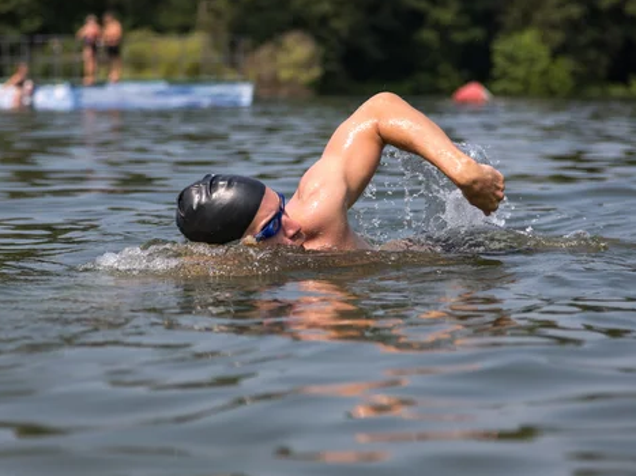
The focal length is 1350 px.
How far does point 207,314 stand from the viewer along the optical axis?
18.4ft

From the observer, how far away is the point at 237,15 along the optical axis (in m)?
49.0

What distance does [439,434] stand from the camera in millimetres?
3872

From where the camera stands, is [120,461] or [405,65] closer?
[120,461]

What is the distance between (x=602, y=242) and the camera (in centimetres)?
753

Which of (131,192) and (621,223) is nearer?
(621,223)

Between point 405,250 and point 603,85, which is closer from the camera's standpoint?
point 405,250

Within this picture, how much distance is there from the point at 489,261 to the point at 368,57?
43.3 meters

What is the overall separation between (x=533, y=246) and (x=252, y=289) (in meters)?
1.97

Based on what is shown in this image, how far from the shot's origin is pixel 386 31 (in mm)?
51136

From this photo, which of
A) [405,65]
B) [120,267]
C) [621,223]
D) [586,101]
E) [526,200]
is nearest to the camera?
[120,267]

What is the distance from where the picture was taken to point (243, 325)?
5.38 m

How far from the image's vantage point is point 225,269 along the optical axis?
21.5ft

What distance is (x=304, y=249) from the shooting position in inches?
268

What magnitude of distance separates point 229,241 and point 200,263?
0.18 meters

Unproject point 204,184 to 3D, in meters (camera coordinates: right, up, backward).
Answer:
(-0.55, 0.26, -6.61)

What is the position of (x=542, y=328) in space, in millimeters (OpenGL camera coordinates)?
(884, -356, -5325)

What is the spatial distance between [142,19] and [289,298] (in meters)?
47.0

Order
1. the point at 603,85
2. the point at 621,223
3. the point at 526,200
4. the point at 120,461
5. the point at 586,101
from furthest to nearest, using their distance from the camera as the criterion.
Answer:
the point at 603,85
the point at 586,101
the point at 526,200
the point at 621,223
the point at 120,461

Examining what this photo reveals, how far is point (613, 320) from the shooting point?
552cm

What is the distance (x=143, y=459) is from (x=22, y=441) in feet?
1.33

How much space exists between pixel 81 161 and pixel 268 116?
1139cm

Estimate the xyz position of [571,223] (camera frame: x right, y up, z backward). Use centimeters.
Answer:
(174, 10, -928)
